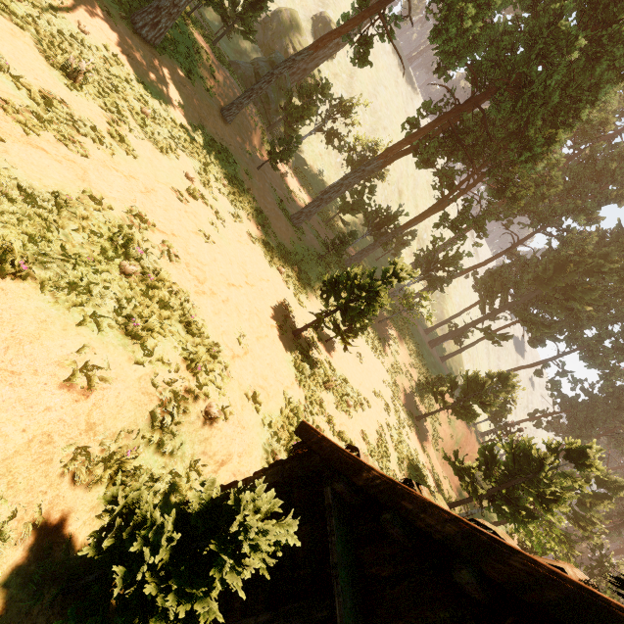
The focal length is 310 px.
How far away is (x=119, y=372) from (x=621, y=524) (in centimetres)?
6104

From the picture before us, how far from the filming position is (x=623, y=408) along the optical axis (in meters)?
44.2

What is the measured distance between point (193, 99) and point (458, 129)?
1804cm

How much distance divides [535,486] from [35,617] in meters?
19.0

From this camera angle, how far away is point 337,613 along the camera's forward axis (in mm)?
3417

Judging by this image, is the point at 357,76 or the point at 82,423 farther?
the point at 357,76

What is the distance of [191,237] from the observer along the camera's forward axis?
34.3 feet

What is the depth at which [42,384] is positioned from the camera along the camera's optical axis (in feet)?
15.0

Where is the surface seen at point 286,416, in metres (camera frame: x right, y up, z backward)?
(-0.86, -3.55, -10.60)

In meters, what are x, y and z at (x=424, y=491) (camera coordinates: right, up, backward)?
(1.42, -2.26, -3.94)

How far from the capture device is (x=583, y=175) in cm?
3379

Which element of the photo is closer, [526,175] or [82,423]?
[82,423]

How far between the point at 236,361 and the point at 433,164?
27274 millimetres

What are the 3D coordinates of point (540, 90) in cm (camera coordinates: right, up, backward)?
(1324, 1283, -1824)

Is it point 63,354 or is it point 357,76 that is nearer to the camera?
point 63,354

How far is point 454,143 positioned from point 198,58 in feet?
60.2

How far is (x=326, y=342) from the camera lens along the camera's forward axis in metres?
19.1

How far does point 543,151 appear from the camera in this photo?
19.9 meters

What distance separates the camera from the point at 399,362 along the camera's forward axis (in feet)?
102

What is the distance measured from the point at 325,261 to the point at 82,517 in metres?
23.1

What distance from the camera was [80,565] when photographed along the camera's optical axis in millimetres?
4659

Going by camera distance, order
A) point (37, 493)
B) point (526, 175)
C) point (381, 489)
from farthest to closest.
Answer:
point (526, 175) > point (37, 493) > point (381, 489)

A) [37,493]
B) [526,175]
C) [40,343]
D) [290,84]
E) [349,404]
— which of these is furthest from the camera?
[290,84]
